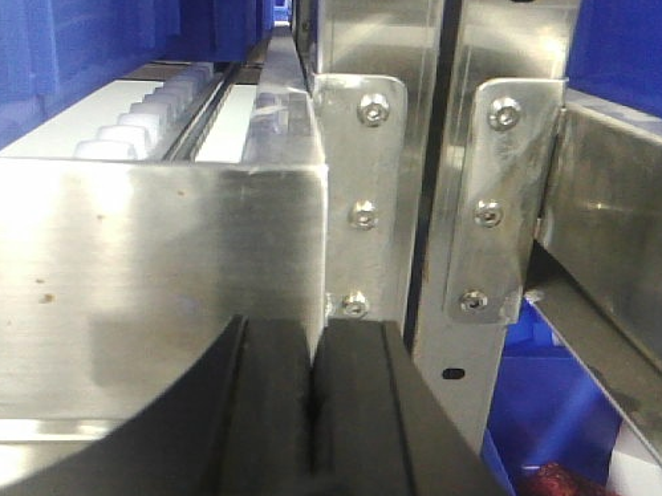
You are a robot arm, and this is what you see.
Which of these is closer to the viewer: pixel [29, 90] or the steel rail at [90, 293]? the steel rail at [90, 293]
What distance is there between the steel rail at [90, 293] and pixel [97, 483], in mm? about 104 mm
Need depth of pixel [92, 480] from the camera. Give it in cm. about 6.3 cm
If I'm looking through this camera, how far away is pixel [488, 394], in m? about 0.375 m
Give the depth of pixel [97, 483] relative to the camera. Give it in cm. about 6.2 cm
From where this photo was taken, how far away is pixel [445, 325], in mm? about 333 mm
